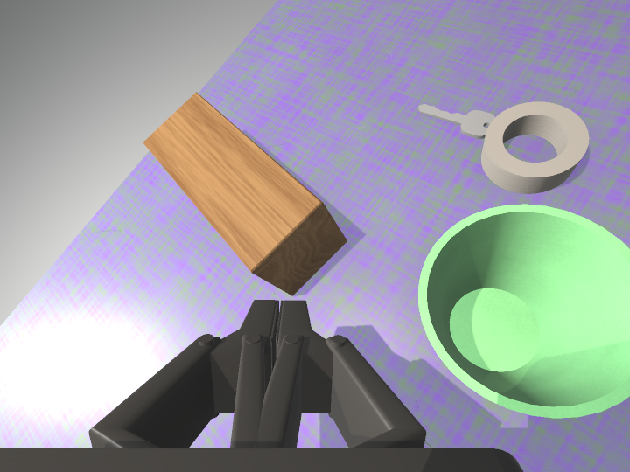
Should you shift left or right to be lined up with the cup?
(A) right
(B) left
A
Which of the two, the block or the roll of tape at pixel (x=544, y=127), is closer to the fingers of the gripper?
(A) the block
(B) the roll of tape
A
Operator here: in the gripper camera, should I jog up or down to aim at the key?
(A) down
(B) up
B
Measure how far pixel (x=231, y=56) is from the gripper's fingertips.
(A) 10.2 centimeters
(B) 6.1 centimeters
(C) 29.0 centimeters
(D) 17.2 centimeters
C
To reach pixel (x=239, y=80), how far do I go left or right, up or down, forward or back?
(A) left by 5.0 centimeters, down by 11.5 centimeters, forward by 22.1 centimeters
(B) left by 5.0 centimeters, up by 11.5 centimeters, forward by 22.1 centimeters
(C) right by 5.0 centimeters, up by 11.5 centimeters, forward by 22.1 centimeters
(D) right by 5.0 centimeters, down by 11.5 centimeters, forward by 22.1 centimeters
B
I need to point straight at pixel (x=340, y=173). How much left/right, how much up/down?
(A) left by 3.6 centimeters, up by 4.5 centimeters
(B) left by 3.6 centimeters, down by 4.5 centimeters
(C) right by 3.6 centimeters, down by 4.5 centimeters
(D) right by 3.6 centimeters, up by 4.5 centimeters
D
